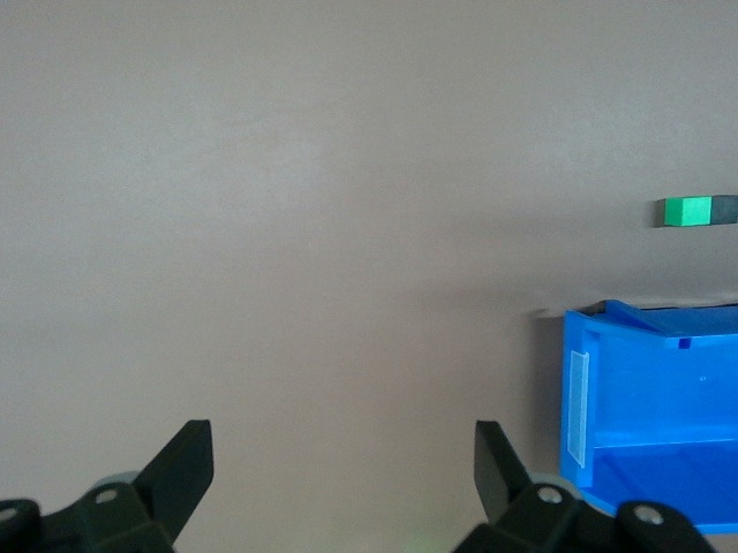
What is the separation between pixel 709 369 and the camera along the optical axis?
2.029 feet

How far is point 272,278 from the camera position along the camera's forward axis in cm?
60.8

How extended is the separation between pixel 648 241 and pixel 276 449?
595 millimetres

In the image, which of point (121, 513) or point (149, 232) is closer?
point (121, 513)

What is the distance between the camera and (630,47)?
54.6cm

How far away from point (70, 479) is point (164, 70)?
2.000ft

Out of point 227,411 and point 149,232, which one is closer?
point 149,232

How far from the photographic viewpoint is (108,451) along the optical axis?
26.01 inches

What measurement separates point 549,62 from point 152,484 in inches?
24.04

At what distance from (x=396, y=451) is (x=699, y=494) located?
385 millimetres

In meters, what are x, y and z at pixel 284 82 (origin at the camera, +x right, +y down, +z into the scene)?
(-0.111, -0.251, 0.561)

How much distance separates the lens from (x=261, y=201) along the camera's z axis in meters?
0.59

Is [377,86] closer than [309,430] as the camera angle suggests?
Yes

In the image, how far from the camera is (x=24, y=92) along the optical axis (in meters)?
0.57

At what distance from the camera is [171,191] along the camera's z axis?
589mm

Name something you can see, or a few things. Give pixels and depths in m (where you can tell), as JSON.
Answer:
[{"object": "black cube", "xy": [724, 209]}, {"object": "green cube", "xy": [688, 211], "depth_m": 0.554}]

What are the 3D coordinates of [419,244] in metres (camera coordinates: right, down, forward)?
(0.063, -0.049, 0.596)

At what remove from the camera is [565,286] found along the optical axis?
603 mm
